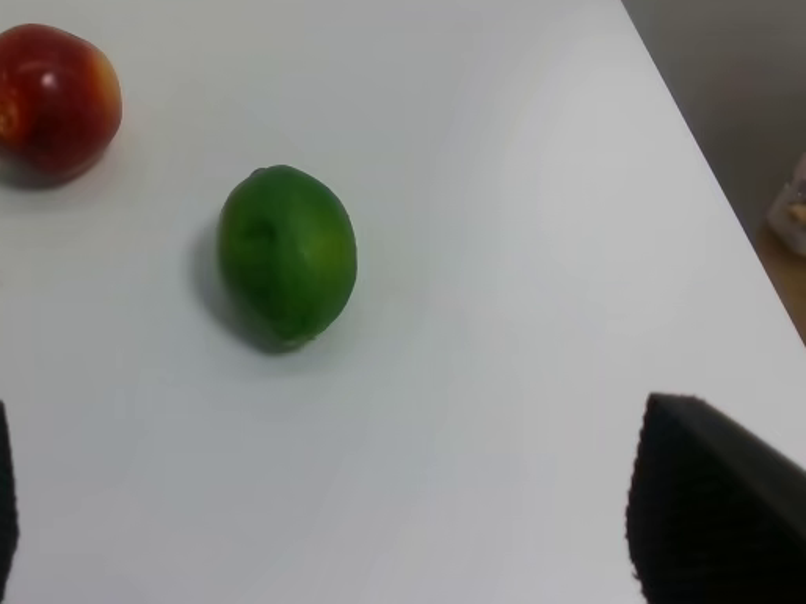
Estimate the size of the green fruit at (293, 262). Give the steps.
Actual span ≈ 7.7 cm
Edges: (232, 192), (338, 314)
Span in pixels = √((338 − 232)² + (314 − 192)²) = 162 px
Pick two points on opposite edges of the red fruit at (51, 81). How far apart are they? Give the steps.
Actual span ≈ 7.5 cm
Edges: (8, 162), (76, 37)
Span in pixels = √((76 − 8)² + (162 − 37)²) = 142 px
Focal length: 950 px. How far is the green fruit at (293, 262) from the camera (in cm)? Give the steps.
Depth = focal length × actual span ÷ span in pixels = 950 × 7.7 ÷ 162 = 45.2 cm
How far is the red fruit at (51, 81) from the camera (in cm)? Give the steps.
Depth = focal length × actual span ÷ span in pixels = 950 × 7.5 ÷ 142 = 50.2 cm
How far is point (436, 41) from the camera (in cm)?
61.2
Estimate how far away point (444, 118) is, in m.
0.566
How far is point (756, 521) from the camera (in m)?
0.094
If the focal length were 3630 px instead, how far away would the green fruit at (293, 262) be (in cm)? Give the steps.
Depth = focal length × actual span ÷ span in pixels = 3630 × 7.7 ÷ 162 = 172.5 cm
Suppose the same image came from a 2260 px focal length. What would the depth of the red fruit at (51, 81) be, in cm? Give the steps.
Depth = focal length × actual span ÷ span in pixels = 2260 × 7.5 ÷ 142 = 119.4 cm
